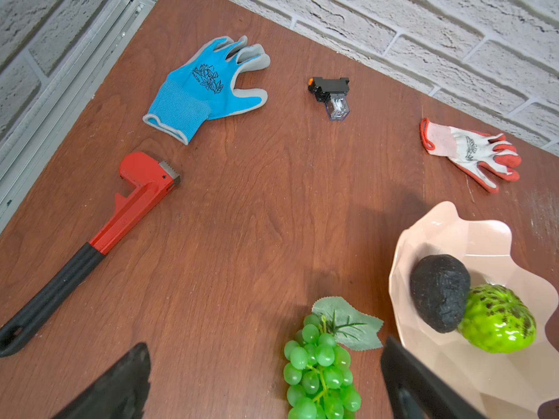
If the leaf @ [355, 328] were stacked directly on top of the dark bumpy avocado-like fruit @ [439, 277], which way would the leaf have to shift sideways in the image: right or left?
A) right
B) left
A) right
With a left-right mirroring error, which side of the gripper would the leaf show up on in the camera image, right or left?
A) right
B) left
B) left
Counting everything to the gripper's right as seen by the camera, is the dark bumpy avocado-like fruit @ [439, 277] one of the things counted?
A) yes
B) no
A) yes
